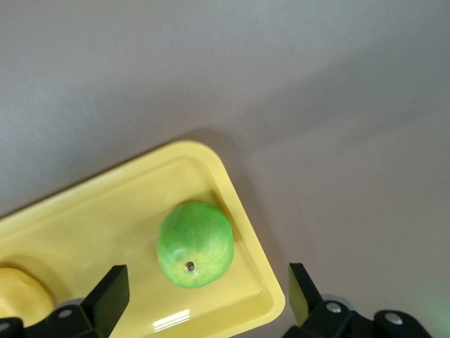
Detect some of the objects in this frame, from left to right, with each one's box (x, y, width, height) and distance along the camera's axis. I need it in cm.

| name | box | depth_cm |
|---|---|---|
| yellow tray | [0, 141, 285, 197] | 31.2 |
| green apple | [157, 201, 77, 87] | 24.8 |

